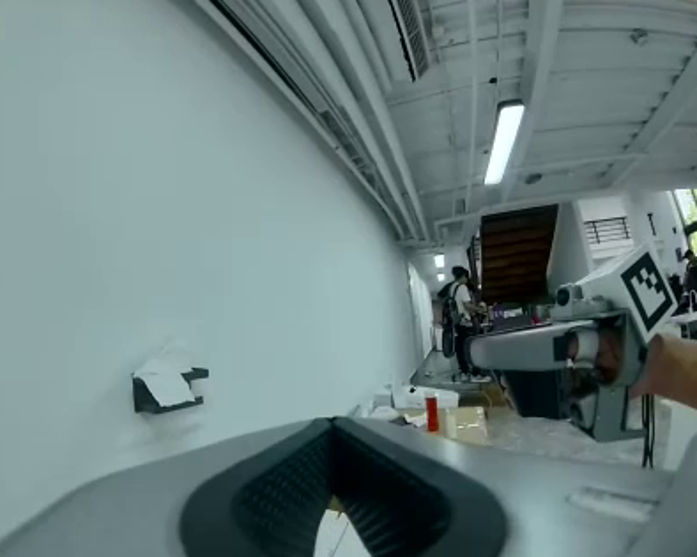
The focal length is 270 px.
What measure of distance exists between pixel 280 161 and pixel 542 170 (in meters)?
3.169

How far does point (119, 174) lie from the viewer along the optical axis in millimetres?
553

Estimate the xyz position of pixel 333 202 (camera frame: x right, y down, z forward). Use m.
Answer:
(-0.113, -0.602, 2.069)

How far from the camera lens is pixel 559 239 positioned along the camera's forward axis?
393.1 cm

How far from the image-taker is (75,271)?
1.413 feet

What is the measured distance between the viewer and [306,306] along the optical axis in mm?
1461

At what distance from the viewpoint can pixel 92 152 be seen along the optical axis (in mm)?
477

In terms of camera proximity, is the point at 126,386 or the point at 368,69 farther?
the point at 368,69

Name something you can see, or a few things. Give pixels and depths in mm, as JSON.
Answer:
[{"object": "roll", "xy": [167, 382], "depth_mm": 529}]

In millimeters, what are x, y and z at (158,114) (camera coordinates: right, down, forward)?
(-607, -554, 676)

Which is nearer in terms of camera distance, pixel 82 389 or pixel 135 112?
pixel 82 389

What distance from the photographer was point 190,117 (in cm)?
81.1

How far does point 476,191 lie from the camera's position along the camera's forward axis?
3.473 m

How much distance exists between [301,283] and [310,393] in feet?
1.988

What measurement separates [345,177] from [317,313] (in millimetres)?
1454

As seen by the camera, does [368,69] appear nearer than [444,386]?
Yes

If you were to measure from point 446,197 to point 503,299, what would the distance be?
2.608 m

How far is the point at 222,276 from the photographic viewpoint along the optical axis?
2.965 feet
